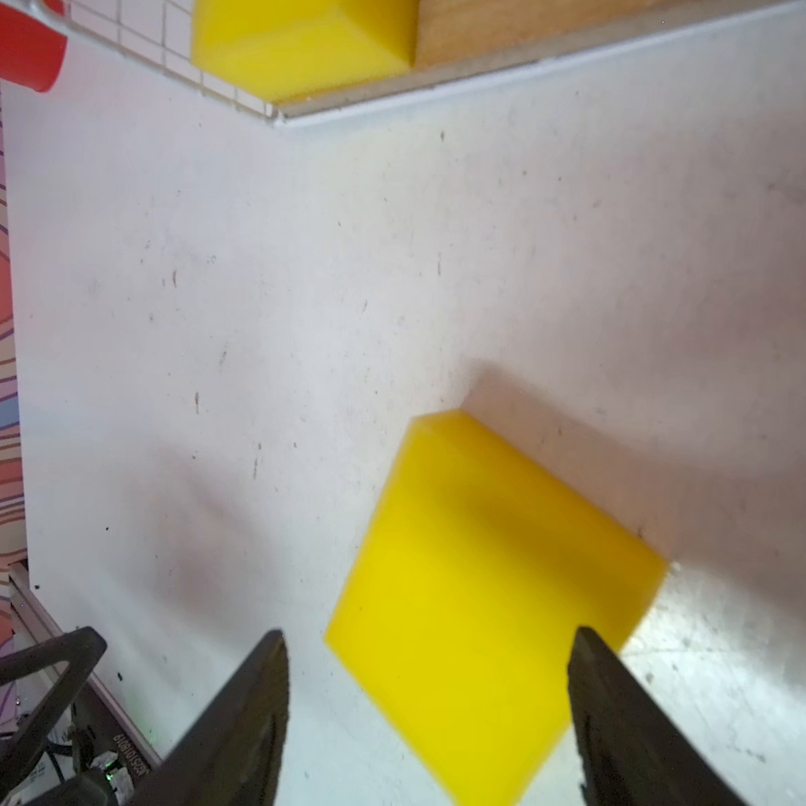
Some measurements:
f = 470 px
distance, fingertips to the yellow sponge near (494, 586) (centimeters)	2.9
